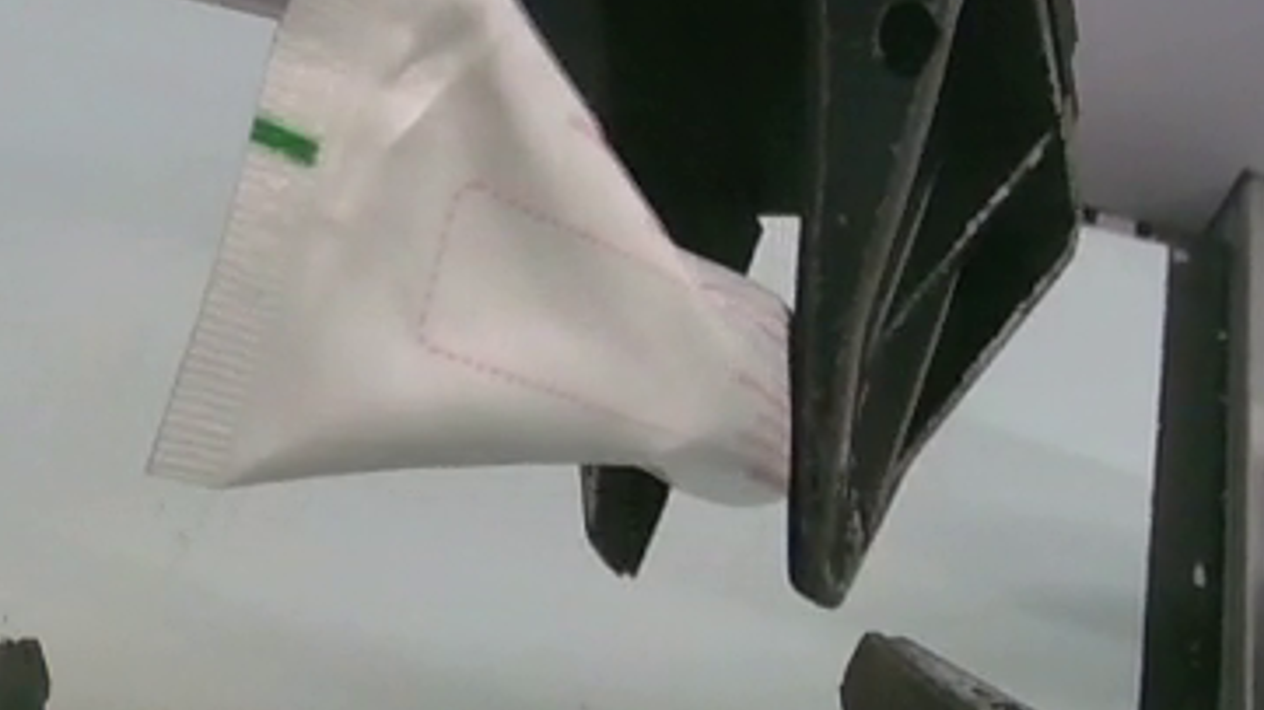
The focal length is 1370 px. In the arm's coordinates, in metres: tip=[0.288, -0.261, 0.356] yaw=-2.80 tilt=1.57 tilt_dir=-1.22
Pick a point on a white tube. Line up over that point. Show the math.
White tube: at (449, 281)
Going straight down, the gripper lands at: (439, 663)
Error right in the image ~ 0.001 m
Error up in the image ~ 0.010 m
Image right, in the arm's axes = (cos(yaw), sin(yaw)) = (cos(-2.80), sin(-2.80)) = (-0.942, -0.335)
Image up, in the arm's axes = (-sin(yaw), cos(yaw)) = (0.335, -0.942)
Move = error right * image right + error up * image up = 0.001 * (-0.942, -0.335) + 0.010 * (0.335, -0.942) = (0.002, -0.010) m
Goal = tip + move = (0.288, -0.261) + (0.002, -0.010) = (0.290, -0.271) m
Length of the move = sqrt(0.002**2 + (-0.010)**2) = 0.010 m
Lined up already (within 0.02 m)? 0.010 < 0.02, so yes
